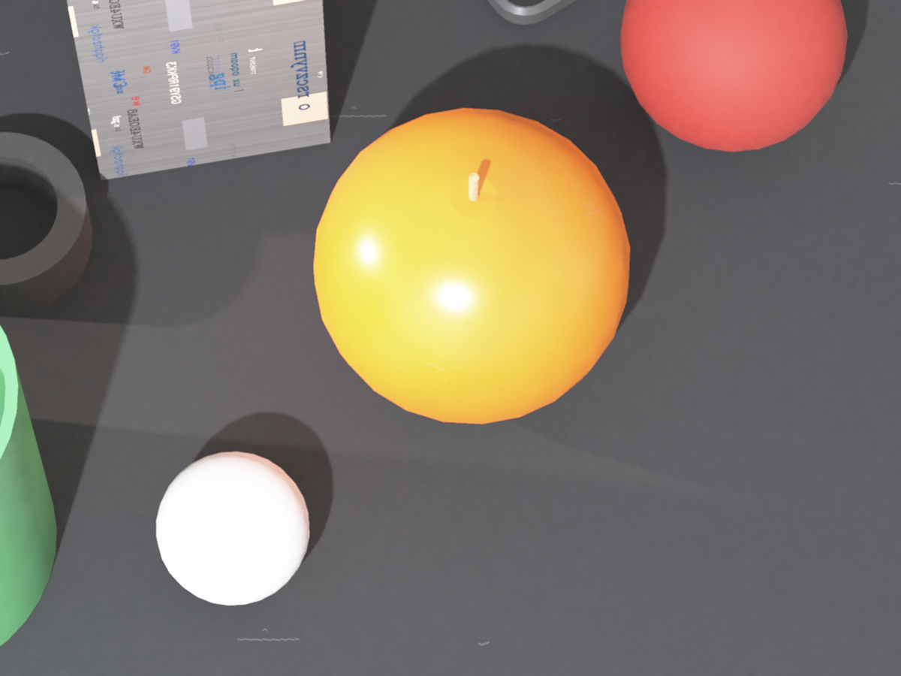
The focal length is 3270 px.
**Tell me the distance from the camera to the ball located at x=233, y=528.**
Somewhere near 83.1 cm.

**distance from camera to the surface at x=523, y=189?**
About 83.2 cm from the camera.

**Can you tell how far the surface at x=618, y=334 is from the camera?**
About 89.8 cm from the camera.

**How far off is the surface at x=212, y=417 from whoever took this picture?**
Close to 88.7 cm.

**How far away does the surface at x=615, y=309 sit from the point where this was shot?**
Approximately 85.0 cm.

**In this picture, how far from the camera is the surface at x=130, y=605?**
Maybe 86.3 cm.

